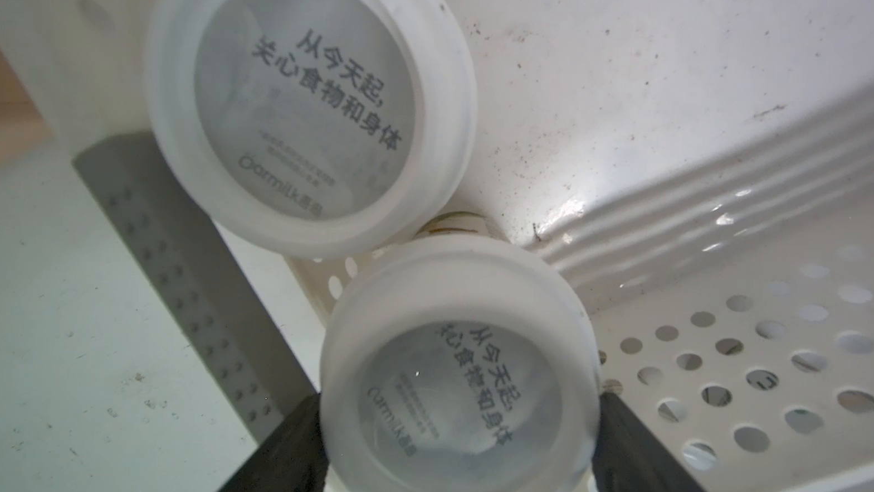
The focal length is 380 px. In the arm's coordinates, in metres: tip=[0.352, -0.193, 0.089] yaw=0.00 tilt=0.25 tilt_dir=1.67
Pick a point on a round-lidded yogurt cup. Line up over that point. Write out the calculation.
Round-lidded yogurt cup: pixel (458, 384)
Going straight down, the gripper lands at: (463, 411)
Gap right in the image ≈ -0.001 m
Gap up in the image ≈ 0.012 m
Image right, in the arm's axes = (cos(yaw), sin(yaw)) = (cos(0.00), sin(0.00)) = (1.000, 0.000)
Image up, in the arm's axes = (-sin(yaw), cos(yaw)) = (0.000, 1.000)
Move = gap right × image right + gap up × image up = -0.001 × (1.000, 0.000) + 0.012 × (0.000, 1.000) = (-0.001, 0.012) m
New position = tip + move = (0.352, -0.193) + (-0.001, 0.012) = (0.351, -0.181) m
Distance to move = √((-0.001)² + 0.012²) = 0.012 m
Lined up before the move (within 0.02 m)? 0.012 < 0.02, so yes
